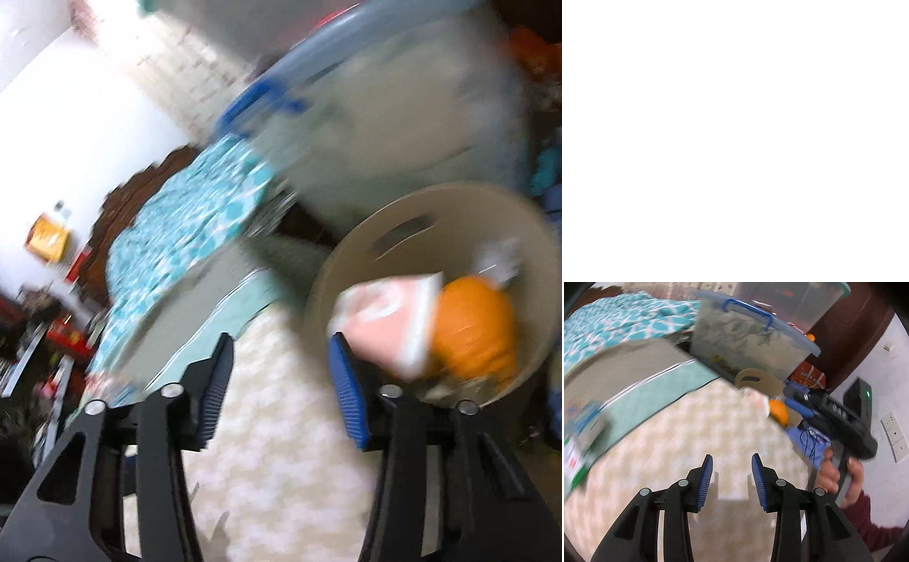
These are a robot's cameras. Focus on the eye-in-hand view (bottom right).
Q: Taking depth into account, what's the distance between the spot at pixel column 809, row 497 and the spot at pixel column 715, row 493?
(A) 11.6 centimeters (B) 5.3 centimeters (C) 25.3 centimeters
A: A
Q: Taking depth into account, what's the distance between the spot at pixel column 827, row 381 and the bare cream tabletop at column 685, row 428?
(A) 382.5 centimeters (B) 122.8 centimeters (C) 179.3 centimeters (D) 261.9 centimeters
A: B
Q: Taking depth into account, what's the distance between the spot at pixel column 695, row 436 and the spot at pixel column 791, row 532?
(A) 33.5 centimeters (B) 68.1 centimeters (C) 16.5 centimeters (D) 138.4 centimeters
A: C
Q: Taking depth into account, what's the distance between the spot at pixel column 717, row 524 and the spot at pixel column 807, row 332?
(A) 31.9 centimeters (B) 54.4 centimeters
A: B
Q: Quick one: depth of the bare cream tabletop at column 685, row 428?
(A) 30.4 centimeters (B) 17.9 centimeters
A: B
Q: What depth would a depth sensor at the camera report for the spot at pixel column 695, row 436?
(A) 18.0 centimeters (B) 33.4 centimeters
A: A
